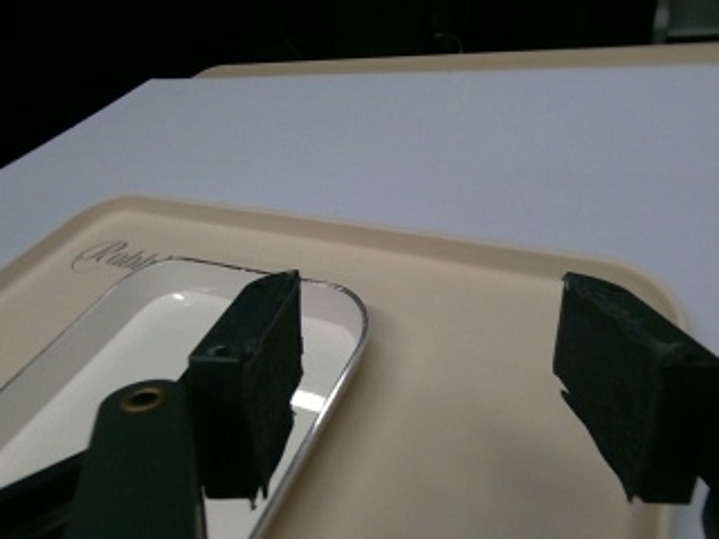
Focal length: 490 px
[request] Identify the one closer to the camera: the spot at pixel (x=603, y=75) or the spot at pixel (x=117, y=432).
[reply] The spot at pixel (x=117, y=432).
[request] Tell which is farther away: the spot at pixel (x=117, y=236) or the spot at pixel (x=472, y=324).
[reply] The spot at pixel (x=117, y=236).
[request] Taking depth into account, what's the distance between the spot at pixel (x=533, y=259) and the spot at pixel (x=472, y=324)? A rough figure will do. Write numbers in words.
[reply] Four centimetres.
